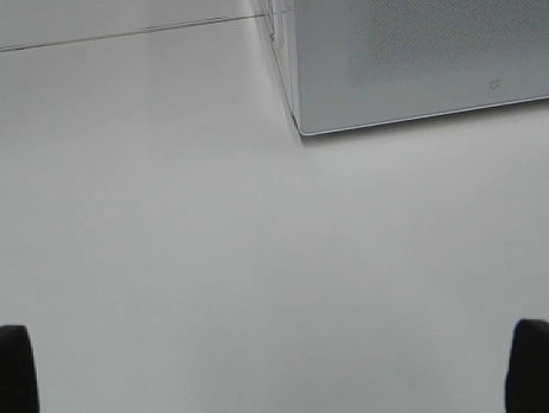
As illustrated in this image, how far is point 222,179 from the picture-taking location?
49.6 cm

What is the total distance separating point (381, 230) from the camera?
0.437m

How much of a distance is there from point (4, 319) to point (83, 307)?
0.057 meters

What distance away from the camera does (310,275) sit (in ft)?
1.374

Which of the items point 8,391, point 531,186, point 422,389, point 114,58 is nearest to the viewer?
point 8,391

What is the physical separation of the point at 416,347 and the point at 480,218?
0.387ft

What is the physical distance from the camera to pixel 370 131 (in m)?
0.512

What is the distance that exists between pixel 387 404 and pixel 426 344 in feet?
0.157

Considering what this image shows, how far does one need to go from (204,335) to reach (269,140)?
0.648ft

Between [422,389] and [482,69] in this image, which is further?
[482,69]

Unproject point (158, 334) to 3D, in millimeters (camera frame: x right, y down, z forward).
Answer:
(-79, 87, 400)

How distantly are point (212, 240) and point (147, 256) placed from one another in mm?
51

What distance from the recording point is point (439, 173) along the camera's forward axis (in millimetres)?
467

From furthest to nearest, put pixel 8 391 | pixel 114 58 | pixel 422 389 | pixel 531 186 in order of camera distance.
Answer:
pixel 114 58
pixel 531 186
pixel 422 389
pixel 8 391

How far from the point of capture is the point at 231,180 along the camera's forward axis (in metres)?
0.493

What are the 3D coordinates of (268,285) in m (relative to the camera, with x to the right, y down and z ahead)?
(-0.004, 0.056, 0.417)

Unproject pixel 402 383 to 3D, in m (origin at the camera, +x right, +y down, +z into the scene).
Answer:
(0.078, 0.108, 0.356)

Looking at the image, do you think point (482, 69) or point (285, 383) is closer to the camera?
point (285, 383)

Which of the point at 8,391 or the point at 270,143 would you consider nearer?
the point at 8,391

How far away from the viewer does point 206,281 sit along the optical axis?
0.425 meters

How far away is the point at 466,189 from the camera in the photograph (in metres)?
0.453

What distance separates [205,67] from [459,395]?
40.9 cm

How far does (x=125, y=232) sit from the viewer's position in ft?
1.537
